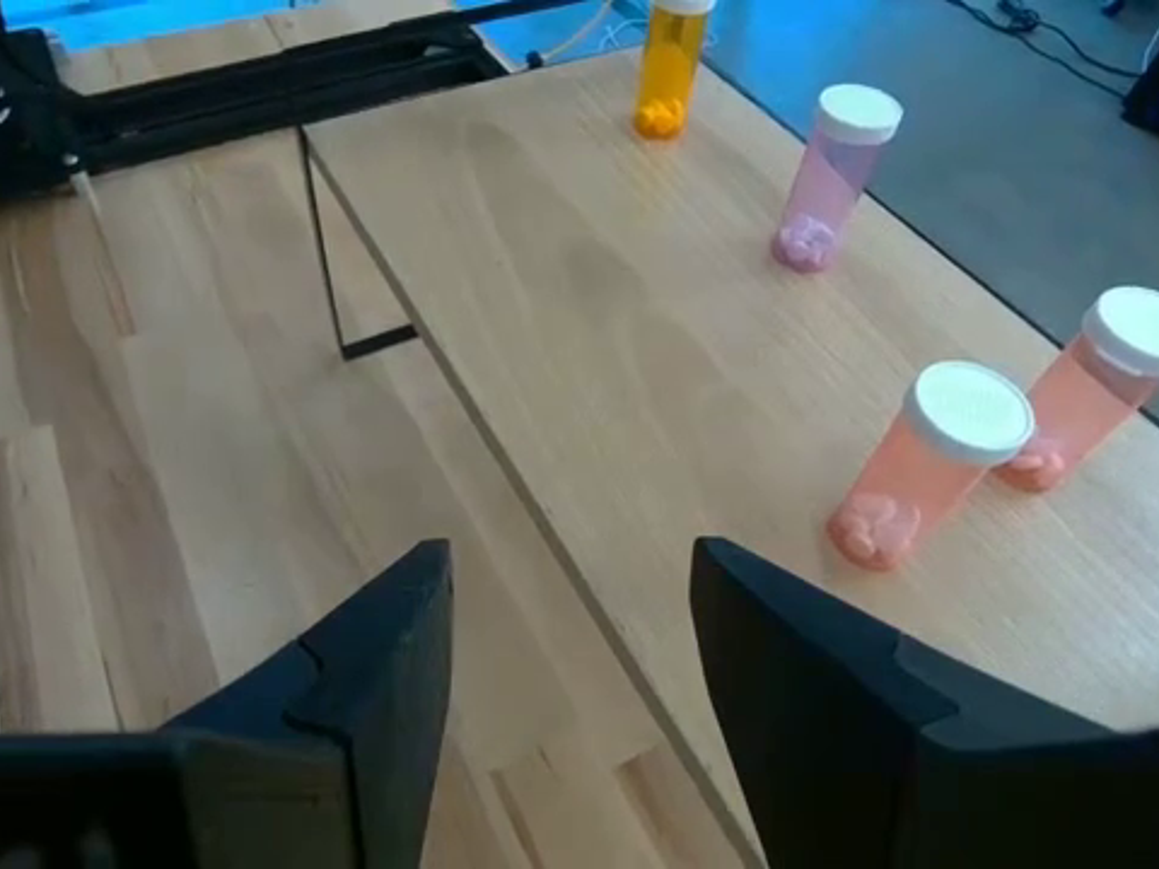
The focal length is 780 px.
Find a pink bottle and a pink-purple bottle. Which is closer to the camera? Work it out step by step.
Pink bottle: pixel (959, 433), depth ≈ 17.1 cm
Pink-purple bottle: pixel (858, 109), depth ≈ 25.0 cm
Compare the depths: 17.1 < 25.0
Answer: pink bottle
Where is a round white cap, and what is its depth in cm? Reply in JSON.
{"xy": [1152, 336], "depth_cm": 19.2}
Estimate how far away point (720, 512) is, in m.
0.230
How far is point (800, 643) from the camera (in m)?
0.074
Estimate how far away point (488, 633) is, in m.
0.363
